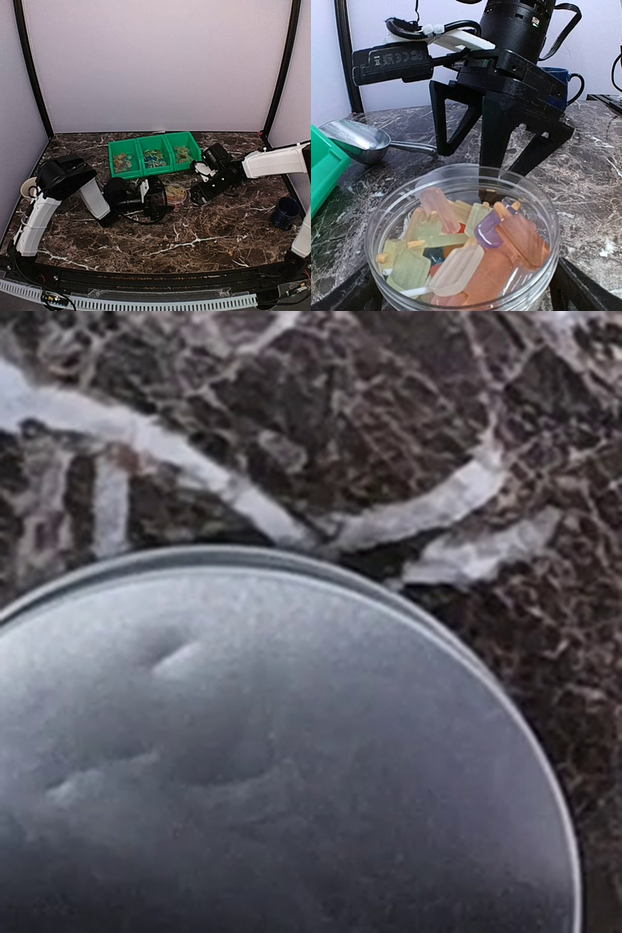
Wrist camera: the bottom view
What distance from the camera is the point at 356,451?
11.7 cm

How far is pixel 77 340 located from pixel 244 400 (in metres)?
0.020

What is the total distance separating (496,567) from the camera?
12.0 cm

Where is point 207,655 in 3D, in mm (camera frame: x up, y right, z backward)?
(-3, -10, -106)

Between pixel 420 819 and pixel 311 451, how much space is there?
0.139 feet

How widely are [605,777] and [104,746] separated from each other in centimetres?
6.0

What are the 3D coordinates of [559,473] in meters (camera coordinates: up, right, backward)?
(0.017, 0.030, -0.120)

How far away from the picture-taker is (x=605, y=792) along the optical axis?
0.407 feet

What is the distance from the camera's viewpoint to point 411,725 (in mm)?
109

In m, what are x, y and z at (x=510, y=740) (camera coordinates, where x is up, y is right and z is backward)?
(-0.013, 0.021, -0.110)

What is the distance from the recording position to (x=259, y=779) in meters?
0.107

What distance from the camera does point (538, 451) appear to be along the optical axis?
120 millimetres

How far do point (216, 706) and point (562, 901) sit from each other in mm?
44

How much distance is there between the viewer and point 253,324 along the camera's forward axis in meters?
0.115

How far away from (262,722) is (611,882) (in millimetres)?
52

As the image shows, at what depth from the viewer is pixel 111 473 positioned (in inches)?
4.51

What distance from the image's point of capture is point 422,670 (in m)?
0.108
